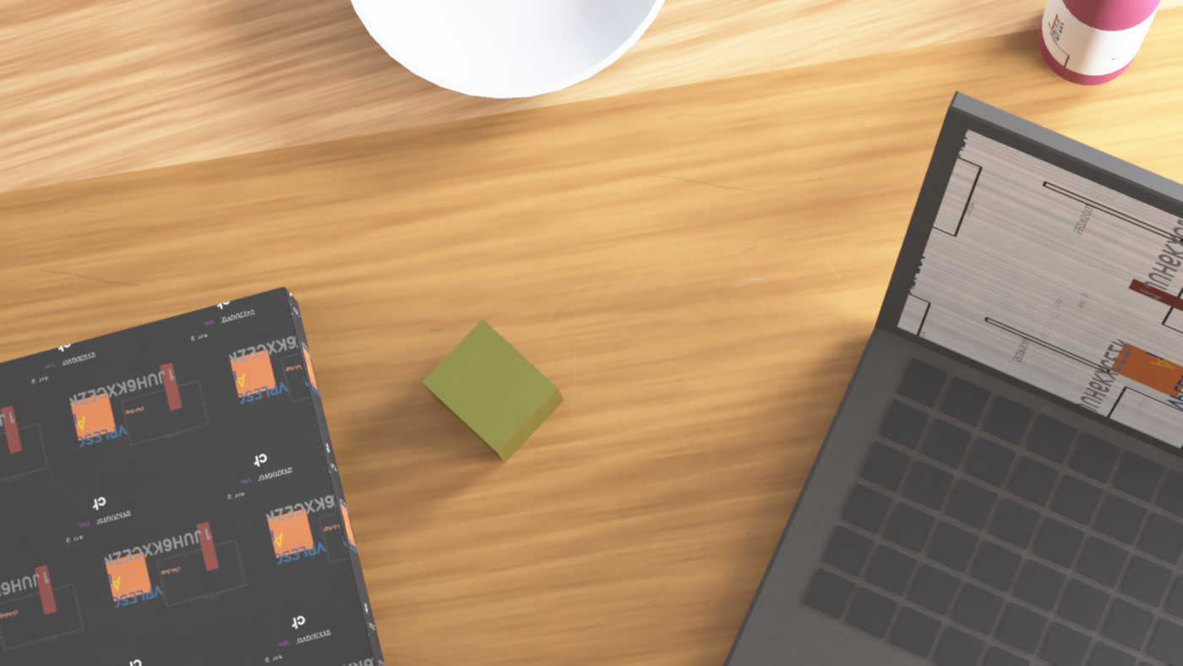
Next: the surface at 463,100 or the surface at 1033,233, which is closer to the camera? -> the surface at 1033,233
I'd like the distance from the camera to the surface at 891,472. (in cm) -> about 104.1 cm
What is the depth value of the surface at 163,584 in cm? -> about 103.5 cm
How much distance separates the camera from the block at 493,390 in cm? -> about 104.1 cm
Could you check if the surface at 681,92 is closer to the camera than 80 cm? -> no
